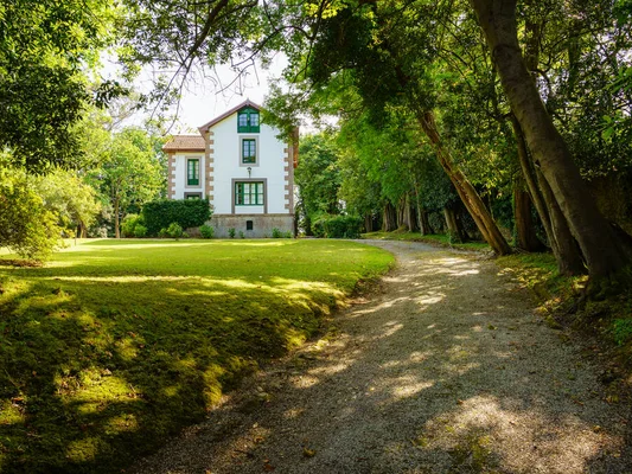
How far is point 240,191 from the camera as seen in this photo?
35.0 meters

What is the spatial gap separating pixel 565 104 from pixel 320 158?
142 ft

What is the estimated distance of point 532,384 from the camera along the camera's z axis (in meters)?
4.12

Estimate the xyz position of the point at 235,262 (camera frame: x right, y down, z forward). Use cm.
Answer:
(-254, 80, 1253)

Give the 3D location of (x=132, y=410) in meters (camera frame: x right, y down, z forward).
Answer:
(-1.59, 1.51, 3.45)

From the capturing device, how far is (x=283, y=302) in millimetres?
7246

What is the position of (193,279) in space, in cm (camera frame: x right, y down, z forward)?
(-263, 90, 855)

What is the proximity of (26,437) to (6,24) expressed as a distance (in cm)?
670

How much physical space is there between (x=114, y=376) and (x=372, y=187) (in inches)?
1409

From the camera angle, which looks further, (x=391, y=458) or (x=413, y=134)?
(x=413, y=134)

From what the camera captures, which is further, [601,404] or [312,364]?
[312,364]

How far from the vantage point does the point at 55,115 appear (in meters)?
6.61

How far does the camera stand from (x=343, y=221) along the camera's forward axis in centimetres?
3449

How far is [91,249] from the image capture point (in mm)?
17427

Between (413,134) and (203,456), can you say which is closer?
(203,456)

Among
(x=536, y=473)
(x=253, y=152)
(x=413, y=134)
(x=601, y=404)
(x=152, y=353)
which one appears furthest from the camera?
(x=253, y=152)

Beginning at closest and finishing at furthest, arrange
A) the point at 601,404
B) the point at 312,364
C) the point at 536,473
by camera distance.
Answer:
the point at 536,473, the point at 601,404, the point at 312,364

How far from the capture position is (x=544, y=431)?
127 inches

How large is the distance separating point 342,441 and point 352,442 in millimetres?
91

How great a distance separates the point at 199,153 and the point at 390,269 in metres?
29.3

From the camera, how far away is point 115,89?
21.8 feet

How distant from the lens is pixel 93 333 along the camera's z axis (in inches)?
170

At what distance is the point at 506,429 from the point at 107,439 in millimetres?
3181
